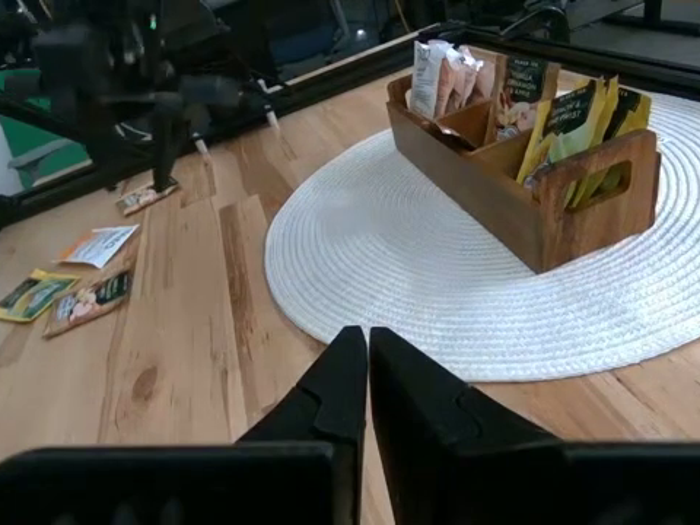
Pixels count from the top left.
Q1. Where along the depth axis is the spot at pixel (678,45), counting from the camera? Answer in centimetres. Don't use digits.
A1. Two hundred thirty-nine centimetres.

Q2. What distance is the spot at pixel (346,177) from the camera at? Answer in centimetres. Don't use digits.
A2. Forty-six centimetres.

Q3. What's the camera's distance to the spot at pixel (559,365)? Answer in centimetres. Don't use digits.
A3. Twenty-four centimetres.

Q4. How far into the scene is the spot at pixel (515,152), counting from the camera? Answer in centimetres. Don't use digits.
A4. Thirty-three centimetres.

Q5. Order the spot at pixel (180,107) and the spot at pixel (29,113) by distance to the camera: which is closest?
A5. The spot at pixel (180,107).

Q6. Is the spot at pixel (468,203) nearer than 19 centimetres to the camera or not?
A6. No.

